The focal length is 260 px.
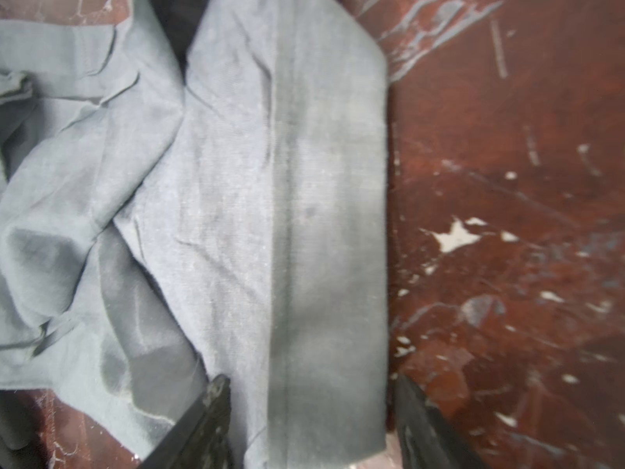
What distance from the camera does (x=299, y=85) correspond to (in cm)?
9.2

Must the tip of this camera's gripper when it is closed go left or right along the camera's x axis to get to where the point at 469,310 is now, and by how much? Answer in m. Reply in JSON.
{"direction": "right", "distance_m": 0.055}

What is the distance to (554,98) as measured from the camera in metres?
0.080

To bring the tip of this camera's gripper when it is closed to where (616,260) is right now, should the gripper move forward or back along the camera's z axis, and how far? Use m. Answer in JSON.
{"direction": "back", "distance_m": 0.021}

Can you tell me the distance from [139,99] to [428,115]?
140mm

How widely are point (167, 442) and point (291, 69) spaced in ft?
0.355

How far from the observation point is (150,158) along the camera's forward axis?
132 mm

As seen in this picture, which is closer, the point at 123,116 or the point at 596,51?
the point at 596,51

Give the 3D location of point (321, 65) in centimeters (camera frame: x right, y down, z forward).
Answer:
(0.3, -5.6, 9.3)

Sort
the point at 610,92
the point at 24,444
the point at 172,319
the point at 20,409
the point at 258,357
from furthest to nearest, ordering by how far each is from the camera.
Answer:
1. the point at 20,409
2. the point at 24,444
3. the point at 172,319
4. the point at 258,357
5. the point at 610,92

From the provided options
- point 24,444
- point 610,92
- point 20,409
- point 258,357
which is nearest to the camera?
point 610,92

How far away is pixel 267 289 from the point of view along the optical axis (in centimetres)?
10.4

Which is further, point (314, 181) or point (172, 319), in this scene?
point (172, 319)

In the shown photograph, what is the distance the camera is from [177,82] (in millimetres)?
121

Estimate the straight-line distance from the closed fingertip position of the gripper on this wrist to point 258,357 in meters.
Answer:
0.024

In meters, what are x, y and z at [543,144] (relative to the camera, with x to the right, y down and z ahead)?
(0.070, -0.025, 0.081)

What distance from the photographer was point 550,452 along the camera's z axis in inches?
3.06

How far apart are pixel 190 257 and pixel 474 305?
0.116 metres

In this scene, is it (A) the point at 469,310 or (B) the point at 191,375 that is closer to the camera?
(A) the point at 469,310

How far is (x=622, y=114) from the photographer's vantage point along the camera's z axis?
0.242 ft

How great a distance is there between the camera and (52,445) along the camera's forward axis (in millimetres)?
231

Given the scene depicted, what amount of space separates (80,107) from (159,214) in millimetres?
131

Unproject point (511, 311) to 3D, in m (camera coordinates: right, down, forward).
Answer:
(0.062, 0.023, 0.083)

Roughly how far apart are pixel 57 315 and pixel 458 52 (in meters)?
0.257

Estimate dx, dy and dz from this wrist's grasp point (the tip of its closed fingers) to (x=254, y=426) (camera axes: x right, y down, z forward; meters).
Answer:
(-0.021, 0.022, 0.012)

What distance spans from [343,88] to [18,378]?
12.01 inches

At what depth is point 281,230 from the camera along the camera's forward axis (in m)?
0.091
